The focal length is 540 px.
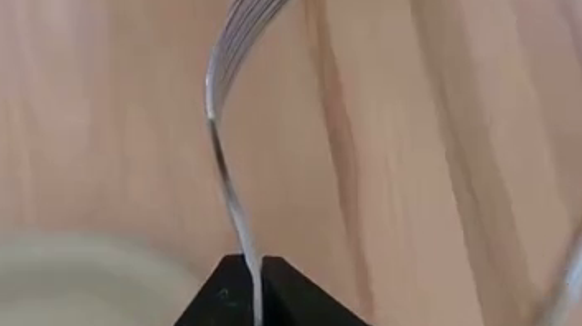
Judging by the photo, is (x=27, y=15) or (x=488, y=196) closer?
(x=27, y=15)

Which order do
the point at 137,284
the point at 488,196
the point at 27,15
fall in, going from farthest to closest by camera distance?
the point at 488,196 → the point at 27,15 → the point at 137,284

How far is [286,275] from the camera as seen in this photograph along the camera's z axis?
92 mm

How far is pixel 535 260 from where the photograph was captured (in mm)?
228

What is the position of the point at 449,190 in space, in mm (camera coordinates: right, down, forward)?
(62, 11, 227)

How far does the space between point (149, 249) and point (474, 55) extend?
0.525 feet

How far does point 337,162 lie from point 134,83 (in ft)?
0.286

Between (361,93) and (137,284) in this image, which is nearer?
(137,284)

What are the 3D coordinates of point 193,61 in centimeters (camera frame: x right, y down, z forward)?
(-4.0, -4.1, 21.7)

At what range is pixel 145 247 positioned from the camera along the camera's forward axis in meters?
0.194

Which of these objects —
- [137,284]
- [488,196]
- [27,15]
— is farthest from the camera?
[488,196]

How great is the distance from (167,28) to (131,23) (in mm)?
15

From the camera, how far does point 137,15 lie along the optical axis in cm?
21.6

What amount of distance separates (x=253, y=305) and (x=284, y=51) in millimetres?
162

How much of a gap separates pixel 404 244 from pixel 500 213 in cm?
4.3

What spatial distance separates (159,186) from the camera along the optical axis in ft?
0.659

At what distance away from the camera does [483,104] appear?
0.789 ft

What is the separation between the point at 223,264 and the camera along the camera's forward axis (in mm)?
97

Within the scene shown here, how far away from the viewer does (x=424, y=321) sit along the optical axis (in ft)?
0.694

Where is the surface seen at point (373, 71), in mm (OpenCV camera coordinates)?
(33, -38, 233)

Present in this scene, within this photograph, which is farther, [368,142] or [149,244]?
[368,142]

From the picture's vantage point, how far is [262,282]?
0.089 meters

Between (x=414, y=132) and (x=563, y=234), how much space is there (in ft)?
0.237
